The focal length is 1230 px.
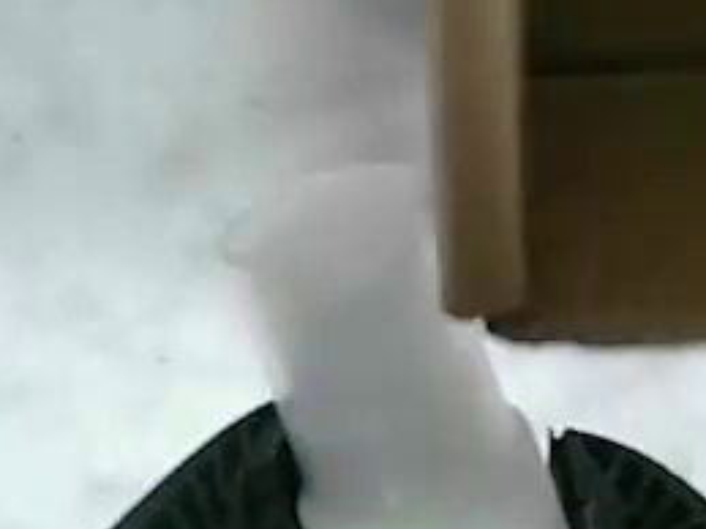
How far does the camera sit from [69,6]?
5.19 inches

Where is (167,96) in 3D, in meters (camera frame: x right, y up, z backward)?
(-0.019, 0.018, -0.135)

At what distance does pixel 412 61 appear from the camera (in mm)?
131

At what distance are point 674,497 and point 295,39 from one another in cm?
6.1

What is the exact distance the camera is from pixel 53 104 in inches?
5.37

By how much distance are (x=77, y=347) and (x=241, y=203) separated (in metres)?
0.027

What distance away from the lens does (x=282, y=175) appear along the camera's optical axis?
13.8 centimetres

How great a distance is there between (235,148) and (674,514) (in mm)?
61

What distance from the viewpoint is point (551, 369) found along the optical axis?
156 millimetres

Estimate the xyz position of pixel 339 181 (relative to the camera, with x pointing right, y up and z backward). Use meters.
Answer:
(-0.001, 0.009, -0.138)

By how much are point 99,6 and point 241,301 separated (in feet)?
0.116

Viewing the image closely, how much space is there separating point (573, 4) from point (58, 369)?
7.3 centimetres

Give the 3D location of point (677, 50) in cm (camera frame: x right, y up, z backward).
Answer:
(3.6, 2.4, -13.4)

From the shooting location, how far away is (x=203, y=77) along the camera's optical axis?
0.134 m

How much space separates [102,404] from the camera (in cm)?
15.1

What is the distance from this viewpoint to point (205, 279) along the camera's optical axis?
0.472 feet

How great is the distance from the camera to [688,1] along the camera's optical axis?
0.132 meters
